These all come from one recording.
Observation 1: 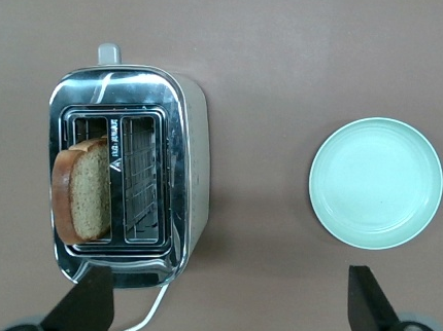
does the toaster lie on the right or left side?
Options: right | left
left
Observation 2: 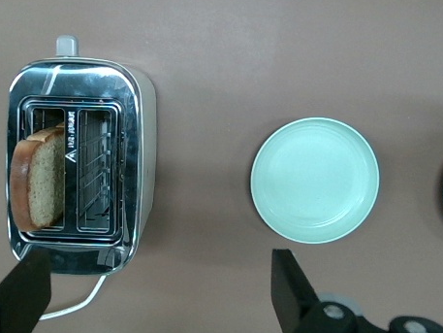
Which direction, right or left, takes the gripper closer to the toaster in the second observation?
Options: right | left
left
